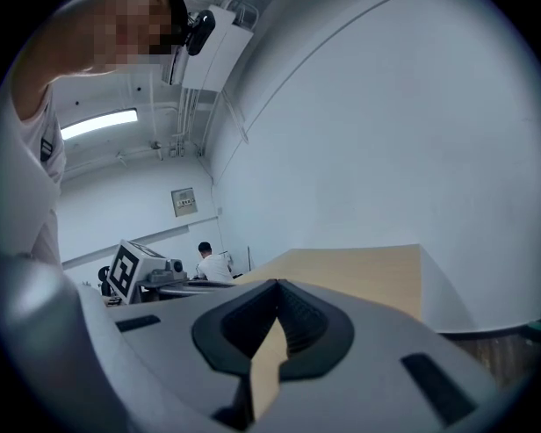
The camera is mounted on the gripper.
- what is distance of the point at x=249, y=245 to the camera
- The camera is 75.3 inches from the point at x=249, y=245.
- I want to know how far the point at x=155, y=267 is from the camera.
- It's about 5.7 inches away.
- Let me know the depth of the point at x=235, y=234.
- 88.4 inches from the camera.
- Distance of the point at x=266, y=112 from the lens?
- Its depth is about 40.1 inches.
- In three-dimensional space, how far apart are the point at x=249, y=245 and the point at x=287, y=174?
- I'd say 49.0 inches.
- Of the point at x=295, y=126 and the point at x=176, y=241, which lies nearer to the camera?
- the point at x=295, y=126
